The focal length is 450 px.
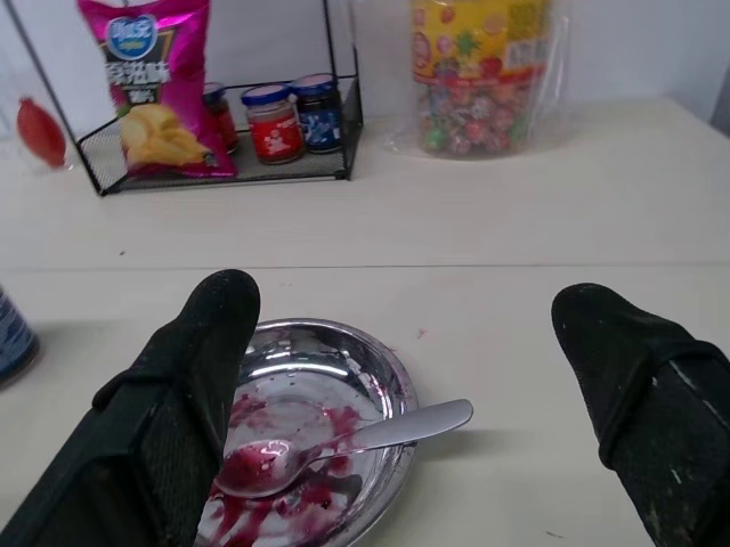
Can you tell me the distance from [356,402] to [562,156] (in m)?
0.39

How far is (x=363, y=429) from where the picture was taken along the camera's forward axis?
8.34 inches

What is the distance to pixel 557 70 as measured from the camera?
0.47 metres

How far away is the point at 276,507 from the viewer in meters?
0.20

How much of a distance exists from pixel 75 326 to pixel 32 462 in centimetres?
11.6

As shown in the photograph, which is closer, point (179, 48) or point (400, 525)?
point (400, 525)

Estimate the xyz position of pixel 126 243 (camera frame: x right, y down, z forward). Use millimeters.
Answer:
(-221, -31, 423)

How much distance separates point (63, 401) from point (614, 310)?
29.9 cm

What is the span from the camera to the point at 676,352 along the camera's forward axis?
67mm

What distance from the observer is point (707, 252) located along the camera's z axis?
0.32 meters

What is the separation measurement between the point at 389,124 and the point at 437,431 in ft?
1.61

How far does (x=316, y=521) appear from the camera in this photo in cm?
18.9

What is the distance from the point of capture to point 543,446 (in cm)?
20.9

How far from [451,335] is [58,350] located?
26.6cm

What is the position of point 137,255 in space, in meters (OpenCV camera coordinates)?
(-0.199, -0.018, 0.401)

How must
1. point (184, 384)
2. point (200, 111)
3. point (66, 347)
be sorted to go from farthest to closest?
point (200, 111) → point (66, 347) → point (184, 384)

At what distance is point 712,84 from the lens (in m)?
0.60

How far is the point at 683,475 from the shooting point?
63mm

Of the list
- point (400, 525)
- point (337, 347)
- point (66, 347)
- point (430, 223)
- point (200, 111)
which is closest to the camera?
point (400, 525)

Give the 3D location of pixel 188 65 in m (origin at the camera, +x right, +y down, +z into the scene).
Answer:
(-0.178, -0.220, 0.465)

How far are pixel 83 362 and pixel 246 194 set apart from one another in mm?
247

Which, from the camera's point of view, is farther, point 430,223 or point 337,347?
point 430,223

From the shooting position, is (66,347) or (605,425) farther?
(66,347)
